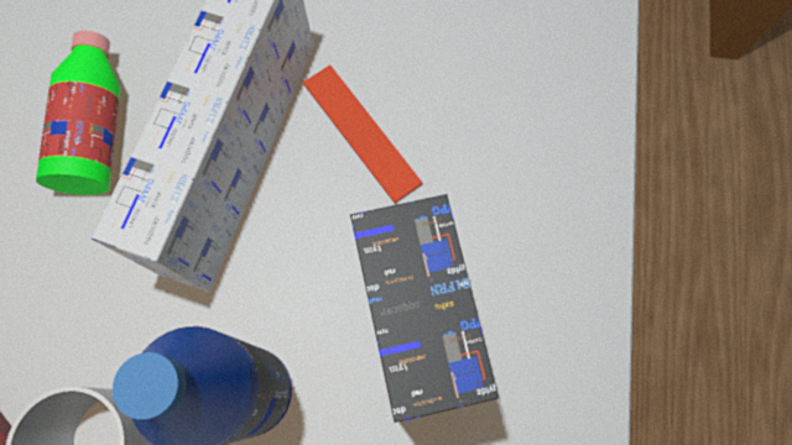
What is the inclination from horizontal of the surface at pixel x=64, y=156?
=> About 9 degrees.
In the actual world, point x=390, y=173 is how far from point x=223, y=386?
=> About 10in.
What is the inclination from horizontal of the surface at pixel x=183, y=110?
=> About 0 degrees.
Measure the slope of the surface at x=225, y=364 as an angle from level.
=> About 64 degrees.
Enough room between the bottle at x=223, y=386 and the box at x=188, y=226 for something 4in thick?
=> No.
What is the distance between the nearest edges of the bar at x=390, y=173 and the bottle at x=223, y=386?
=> About 6in.
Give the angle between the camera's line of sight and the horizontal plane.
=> About 75 degrees.
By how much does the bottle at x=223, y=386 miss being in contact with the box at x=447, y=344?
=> About 3in.
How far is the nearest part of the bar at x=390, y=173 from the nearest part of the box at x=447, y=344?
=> About 2in.
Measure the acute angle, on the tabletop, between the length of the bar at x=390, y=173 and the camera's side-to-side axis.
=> About 54 degrees.
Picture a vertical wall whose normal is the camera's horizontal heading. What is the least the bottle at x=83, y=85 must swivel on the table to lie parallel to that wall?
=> About 89 degrees.
